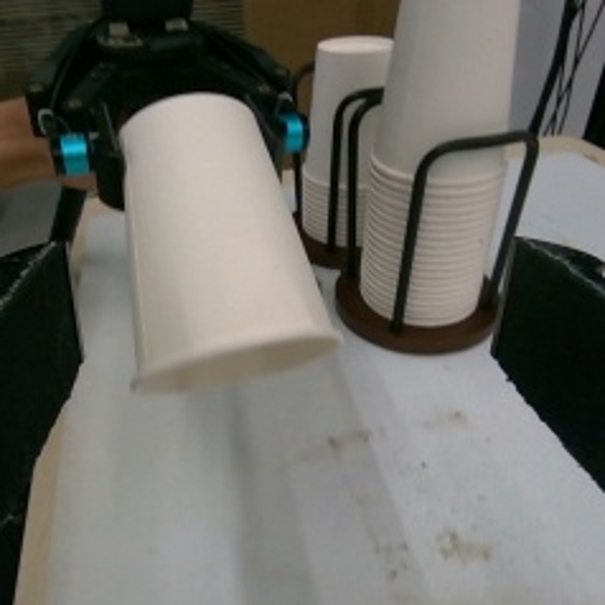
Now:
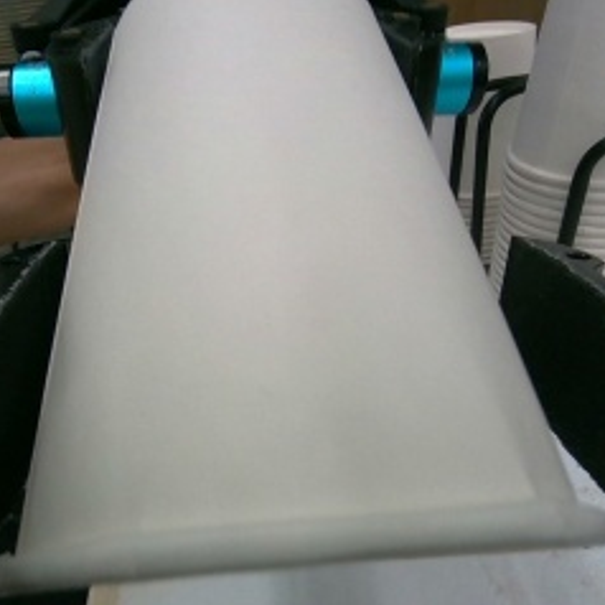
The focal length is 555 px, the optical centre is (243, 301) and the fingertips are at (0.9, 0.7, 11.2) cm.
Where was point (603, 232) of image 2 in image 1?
[441, 220]
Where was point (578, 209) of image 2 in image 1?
[419, 203]
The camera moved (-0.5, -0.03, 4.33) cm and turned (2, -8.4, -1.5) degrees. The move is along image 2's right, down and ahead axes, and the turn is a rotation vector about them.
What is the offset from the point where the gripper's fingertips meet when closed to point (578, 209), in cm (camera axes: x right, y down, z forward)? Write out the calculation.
Match in image 1: (419, 203)
Lens distortion: small
Without the rotation = (419, 203) rotated by (-2, 8.4, 1.5) degrees = (515, 224)
Disparity in x = 515 − 578 = -63 px
Pixels from centre = 515 − 243 = 272 px
Depth = (focal length × move right − pixels from centre × move ahead) ÷ disparity = (555 × (-0.5) − 272 × 4.33) ÷ (-63) = (-277.5 − 1177.76) ÷ (-63) = -1455.26 ÷ (-63) = 23.1 cm
Right of the camera = (x − centre x) × depth ÷ focal length = (578 − 243) × 23.1 ÷ 555 = 13.9 cm
Down from the camera = (y − centre y) × depth ÷ focal length = (209 − 301) × 23.1 ÷ 555 = -3.8 cm
From the fingertips = (right, down, depth) − fingertips = (13.9, -3.8, 23.1) − (0.9, 0.7, 11.2) = (13.0, -4.5, 11.9) cm
Would closing now pinch that exact spot? no
